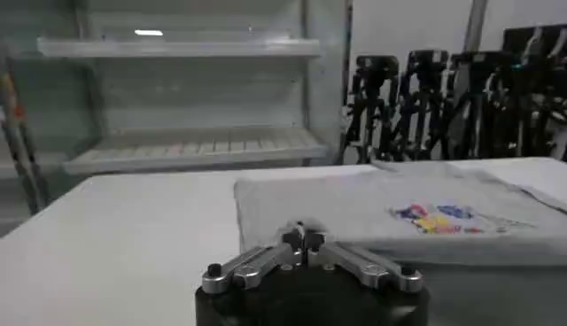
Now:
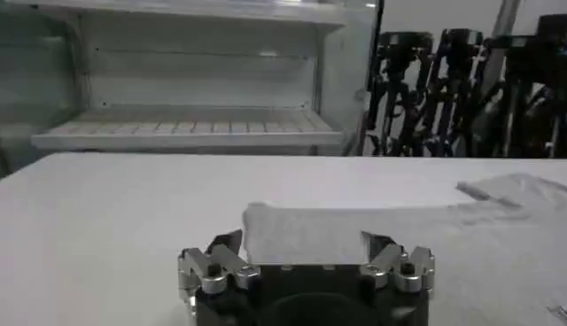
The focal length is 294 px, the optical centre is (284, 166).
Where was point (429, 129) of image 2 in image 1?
[405, 138]
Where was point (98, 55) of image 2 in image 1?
[112, 90]
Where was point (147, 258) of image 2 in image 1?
[175, 242]
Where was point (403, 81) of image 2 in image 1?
[379, 97]
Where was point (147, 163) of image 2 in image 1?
[165, 180]
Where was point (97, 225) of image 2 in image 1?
[138, 224]
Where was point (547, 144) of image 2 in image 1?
[510, 145]
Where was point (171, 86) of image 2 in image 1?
[176, 113]
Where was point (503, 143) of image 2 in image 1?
[474, 147]
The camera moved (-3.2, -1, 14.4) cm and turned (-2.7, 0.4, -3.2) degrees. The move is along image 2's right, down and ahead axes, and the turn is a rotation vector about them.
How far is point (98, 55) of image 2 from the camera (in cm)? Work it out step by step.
Match in image 1: (112, 90)
Lens distortion: small
With the camera's turn undone = (112, 90) rotated by (2.7, -0.4, 3.2) degrees = (112, 65)
Parallax in x = 112 - 98 = 14 px
Pixels from centre = 112 - 284 = -172 px
Depth = (focal length * move right - pixels from centre * move ahead) / parallax = (294 * (-3.2) - (-172) * 14.4) / 14 = (-940.8 - (-2476.8)) / 14 = 1536 / 14 = 109.7 cm
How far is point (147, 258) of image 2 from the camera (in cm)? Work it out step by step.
Match in image 1: (175, 242)
Lens distortion: small
With the camera's turn undone = (175, 242) rotated by (2.7, -0.4, 3.2) degrees = (170, 221)
Parallax in y = 221 - 258 = -37 px
Pixels from centre = 221 - 166 = 55 px
Depth = (focal length * move down - pixels from centre * move ahead) / parallax = (294 * (-1) - 55 * 14.4) / (-37) = (-294 - 792) / (-37) = -1086 / (-37) = 29.4 cm
